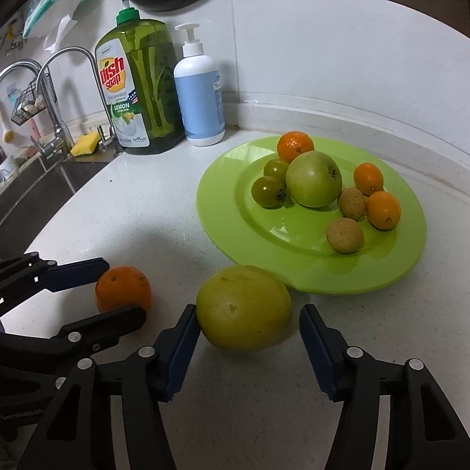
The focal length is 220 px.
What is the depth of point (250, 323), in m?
0.10
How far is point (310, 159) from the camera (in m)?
0.17
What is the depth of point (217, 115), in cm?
26.4
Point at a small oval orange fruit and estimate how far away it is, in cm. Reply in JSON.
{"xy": [382, 206], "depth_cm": 15.9}
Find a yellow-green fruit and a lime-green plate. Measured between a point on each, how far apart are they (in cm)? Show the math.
Yellow-green fruit: at (243, 306), depth ≈ 9.6 cm
Lime-green plate: at (282, 240), depth ≈ 17.5 cm
Offset across the image ≈ 4.2 cm
Depth offset = 17.5 − 9.6 = 7.9 cm
Straight-line distance = √(offset across the image² + depth offset²) = √(4.2² + 7.9²) = 8.9 cm
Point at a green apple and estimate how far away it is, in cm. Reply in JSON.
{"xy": [314, 176], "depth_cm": 16.6}
